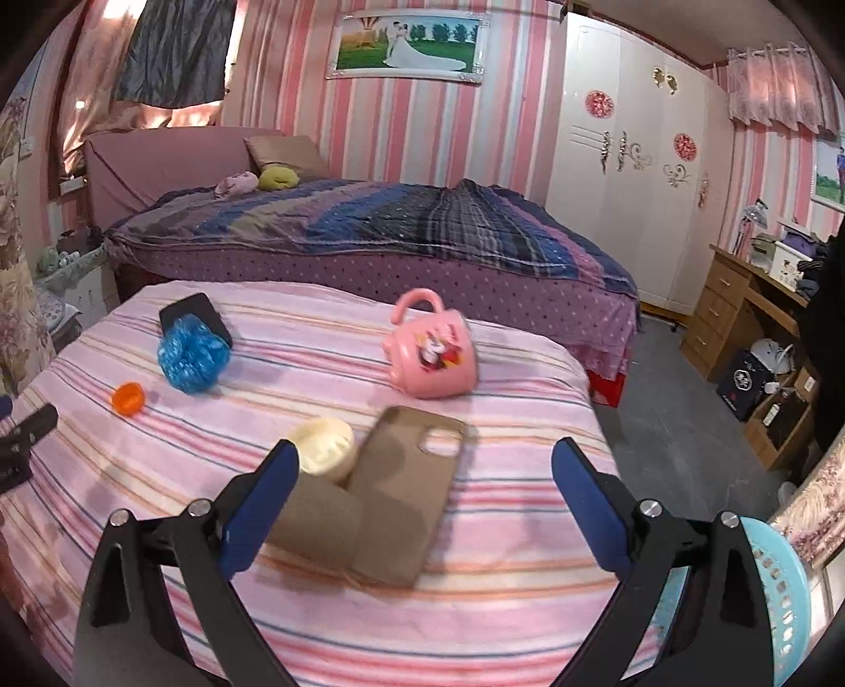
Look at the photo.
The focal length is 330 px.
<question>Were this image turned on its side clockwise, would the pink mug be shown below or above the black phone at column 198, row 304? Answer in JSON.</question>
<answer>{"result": "below"}</answer>
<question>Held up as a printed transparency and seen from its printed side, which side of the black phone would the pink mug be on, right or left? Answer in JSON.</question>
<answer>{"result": "right"}</answer>
